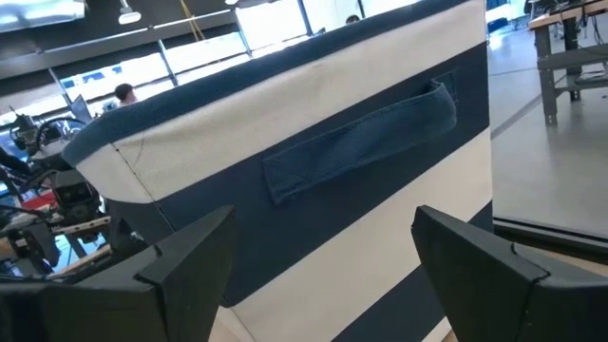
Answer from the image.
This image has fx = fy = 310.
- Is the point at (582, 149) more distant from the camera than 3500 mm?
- no
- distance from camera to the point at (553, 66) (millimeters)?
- 2224 mm
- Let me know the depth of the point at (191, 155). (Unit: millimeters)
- 128 mm
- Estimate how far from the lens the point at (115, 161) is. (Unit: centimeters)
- 11.7 cm
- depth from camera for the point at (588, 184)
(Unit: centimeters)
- 168.1 cm
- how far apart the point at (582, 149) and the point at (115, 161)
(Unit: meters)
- 2.698 m
